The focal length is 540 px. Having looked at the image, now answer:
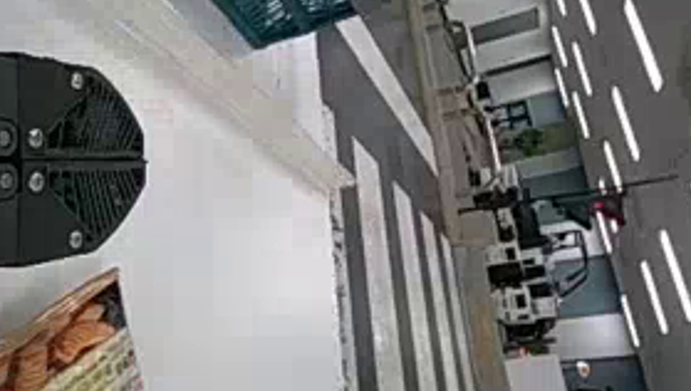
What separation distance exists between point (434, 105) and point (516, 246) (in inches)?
131.09

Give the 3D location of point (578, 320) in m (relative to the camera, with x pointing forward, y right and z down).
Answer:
(14.824, 6.093, 3.267)

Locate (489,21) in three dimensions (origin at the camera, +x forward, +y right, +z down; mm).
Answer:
(11870, 3162, -3883)

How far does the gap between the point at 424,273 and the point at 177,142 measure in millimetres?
4592

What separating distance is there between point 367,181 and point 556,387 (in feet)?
20.353

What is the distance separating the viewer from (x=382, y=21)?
571.8cm

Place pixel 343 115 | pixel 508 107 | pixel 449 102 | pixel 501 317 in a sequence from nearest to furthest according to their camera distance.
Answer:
pixel 343 115 < pixel 449 102 < pixel 501 317 < pixel 508 107

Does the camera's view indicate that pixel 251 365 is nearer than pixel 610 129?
Yes

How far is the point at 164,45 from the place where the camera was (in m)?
0.405

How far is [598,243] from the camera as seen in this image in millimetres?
14685

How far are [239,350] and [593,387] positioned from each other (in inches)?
622.55

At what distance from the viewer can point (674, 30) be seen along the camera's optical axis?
5.461 m

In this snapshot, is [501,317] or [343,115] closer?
[343,115]

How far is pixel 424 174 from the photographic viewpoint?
6006mm

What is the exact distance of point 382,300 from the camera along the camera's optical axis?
3509 millimetres

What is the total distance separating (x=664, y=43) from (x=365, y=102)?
3834mm

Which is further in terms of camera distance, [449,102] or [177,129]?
[449,102]

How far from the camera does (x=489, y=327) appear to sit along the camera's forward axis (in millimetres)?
7325

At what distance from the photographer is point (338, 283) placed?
9.227 ft

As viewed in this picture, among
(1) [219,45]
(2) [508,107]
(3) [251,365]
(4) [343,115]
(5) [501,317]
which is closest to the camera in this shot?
(3) [251,365]

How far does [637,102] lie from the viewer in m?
7.480

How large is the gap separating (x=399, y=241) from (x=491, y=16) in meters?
9.015

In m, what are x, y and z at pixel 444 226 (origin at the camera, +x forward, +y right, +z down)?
(6.499, 1.155, 0.354)
